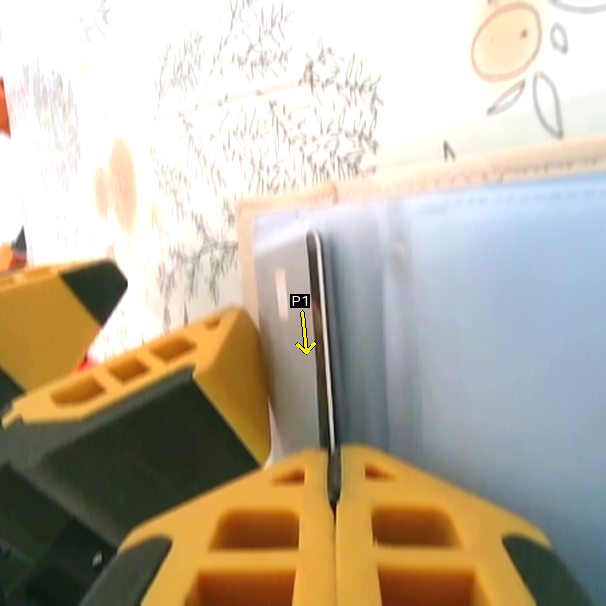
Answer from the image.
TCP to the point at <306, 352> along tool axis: 3.9 centimetres
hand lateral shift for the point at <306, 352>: left by 0.7 centimetres
